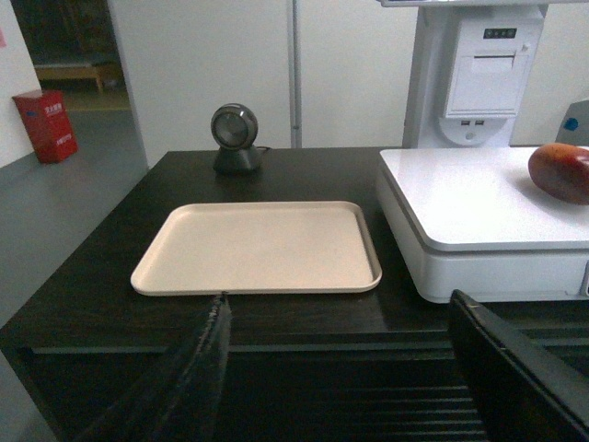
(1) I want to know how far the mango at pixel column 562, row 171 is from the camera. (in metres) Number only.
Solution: 0.402
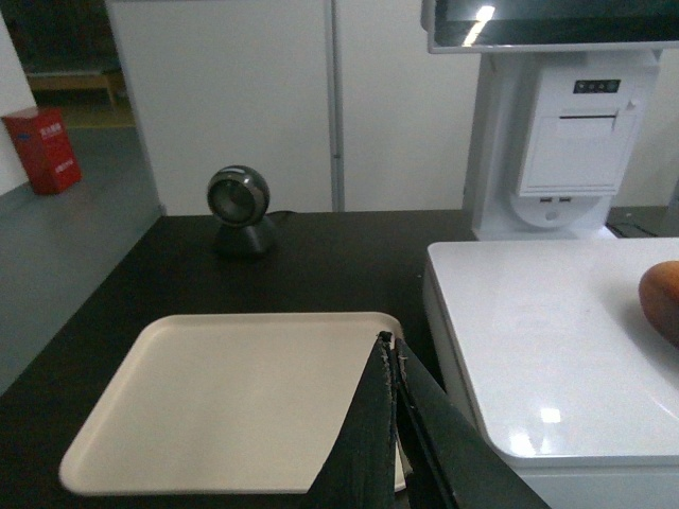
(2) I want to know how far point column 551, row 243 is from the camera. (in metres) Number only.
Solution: 0.488
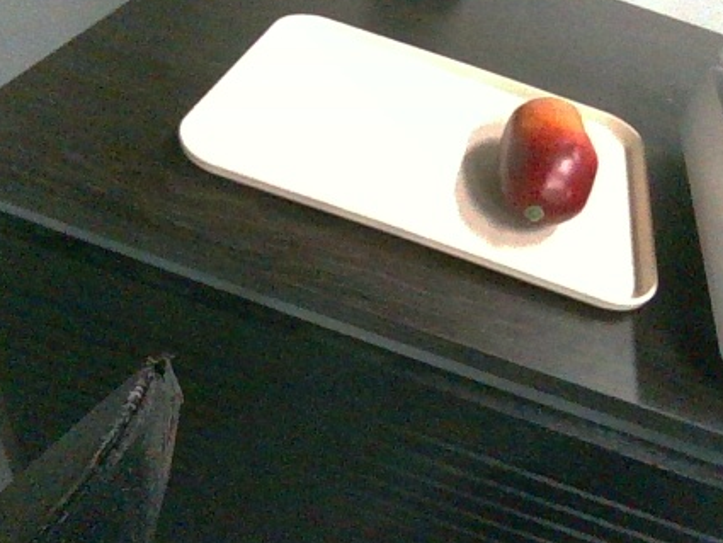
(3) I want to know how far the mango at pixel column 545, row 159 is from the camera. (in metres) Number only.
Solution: 0.397
